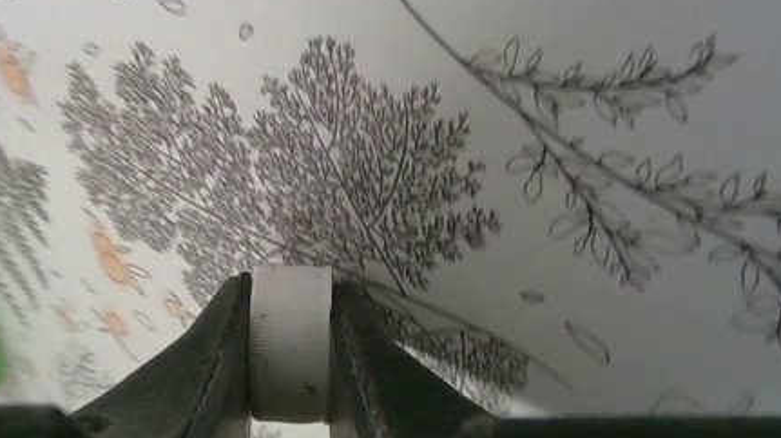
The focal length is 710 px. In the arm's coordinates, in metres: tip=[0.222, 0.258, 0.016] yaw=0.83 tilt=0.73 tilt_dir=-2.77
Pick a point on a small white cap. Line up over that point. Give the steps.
Small white cap: at (292, 337)
Where the gripper would land: (311, 282)
Error right in the image ≈ 0.012 m (as if seen from straight overhead; perspective puts the point's pixel left of the landing spot)
Error up in the image ≈ 0.006 m (as if seen from straight overhead; perspective puts the point's pixel below the landing spot)
Image right, in the arm's axes = (cos(yaw), sin(yaw)) = (cos(0.83), sin(0.83)) = (0.675, 0.738)
Image up, in the arm's axes = (-sin(yaw), cos(yaw)) = (-0.738, 0.675)
Move = error right × image right + error up × image up = 0.012 × (0.675, 0.738) + 0.006 × (-0.738, 0.675) = (0.004, 0.013) m
Goal = tip + move = (0.222, 0.258) + (0.004, 0.013) = (0.226, 0.271) m
Distance to move = √(0.004² + 0.013²) = 0.014 m
Lined up before moving (within 0.02 m)? 0.014 < 0.02, so yes
